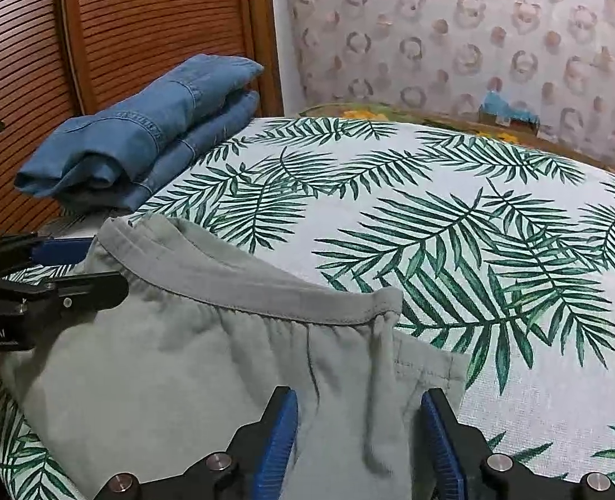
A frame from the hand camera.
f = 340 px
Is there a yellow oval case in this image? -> No.
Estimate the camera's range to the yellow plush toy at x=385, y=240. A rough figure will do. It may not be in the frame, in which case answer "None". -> None
